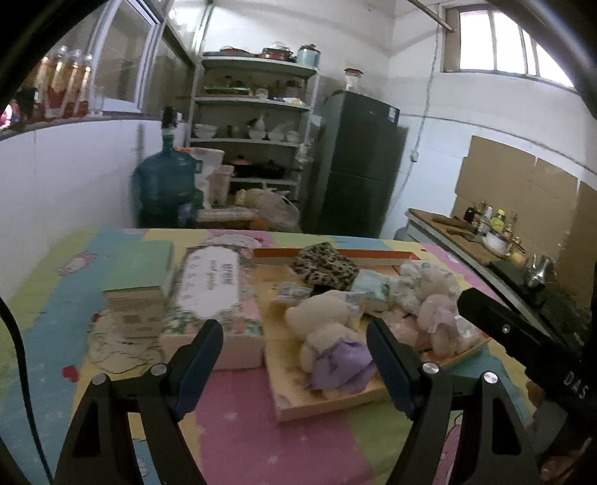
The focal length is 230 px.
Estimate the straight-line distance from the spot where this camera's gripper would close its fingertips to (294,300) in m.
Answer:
0.114

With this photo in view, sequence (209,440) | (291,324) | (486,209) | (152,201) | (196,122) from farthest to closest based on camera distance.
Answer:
(196,122) → (486,209) → (152,201) → (291,324) → (209,440)

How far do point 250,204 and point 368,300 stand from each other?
1048 mm

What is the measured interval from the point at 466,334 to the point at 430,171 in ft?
5.980

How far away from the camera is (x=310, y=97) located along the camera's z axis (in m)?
1.594

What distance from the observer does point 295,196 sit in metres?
2.022

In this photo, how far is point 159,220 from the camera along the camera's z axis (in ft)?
2.805

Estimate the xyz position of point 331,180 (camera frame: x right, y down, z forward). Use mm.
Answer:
(296, -675, 1823)

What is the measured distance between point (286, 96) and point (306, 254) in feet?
6.850

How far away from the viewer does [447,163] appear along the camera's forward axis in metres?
1.384

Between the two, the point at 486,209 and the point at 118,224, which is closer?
the point at 118,224

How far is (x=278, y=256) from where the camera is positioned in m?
0.332

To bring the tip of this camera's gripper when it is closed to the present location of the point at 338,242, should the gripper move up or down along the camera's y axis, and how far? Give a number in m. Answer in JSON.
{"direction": "up", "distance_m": 0.072}

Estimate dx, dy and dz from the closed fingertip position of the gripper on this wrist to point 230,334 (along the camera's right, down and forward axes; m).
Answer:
(-0.049, 0.021, 0.030)

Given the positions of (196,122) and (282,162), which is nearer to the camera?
(196,122)

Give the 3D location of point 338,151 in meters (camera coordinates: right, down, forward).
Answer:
(0.345, -0.891, 1.697)

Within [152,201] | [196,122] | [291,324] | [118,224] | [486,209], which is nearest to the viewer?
[291,324]

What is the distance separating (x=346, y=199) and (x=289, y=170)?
0.571 metres

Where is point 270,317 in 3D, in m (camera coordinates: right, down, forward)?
(-0.029, 0.064, 0.253)

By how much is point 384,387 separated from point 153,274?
0.226 meters

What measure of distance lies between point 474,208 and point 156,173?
1815 millimetres

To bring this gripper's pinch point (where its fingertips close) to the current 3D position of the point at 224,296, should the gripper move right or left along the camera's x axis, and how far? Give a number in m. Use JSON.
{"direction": "left", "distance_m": 0.062}

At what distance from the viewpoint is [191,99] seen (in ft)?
4.325

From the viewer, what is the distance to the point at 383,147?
5.696ft

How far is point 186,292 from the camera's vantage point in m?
0.186

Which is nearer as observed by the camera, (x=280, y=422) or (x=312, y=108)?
(x=280, y=422)

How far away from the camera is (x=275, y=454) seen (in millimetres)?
126
